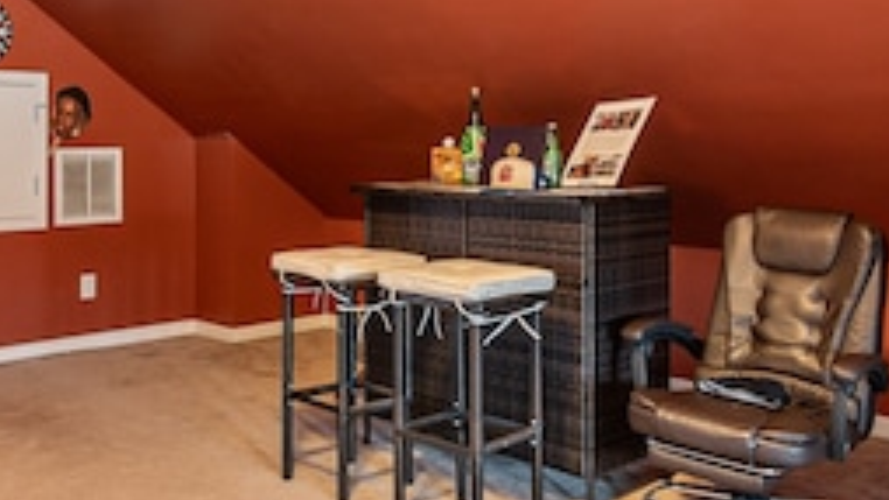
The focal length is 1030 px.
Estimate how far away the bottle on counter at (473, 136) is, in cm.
390.2
